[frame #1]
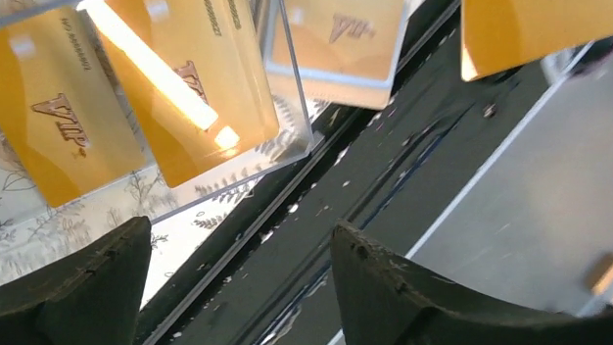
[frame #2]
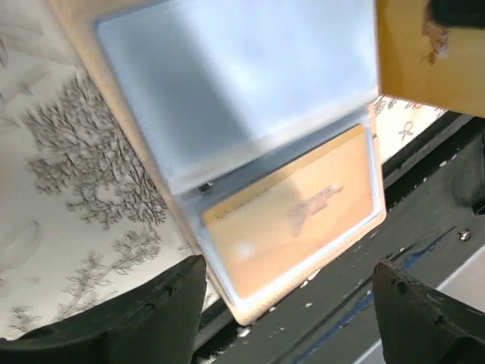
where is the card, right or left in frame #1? left
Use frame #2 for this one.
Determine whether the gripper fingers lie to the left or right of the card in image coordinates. left
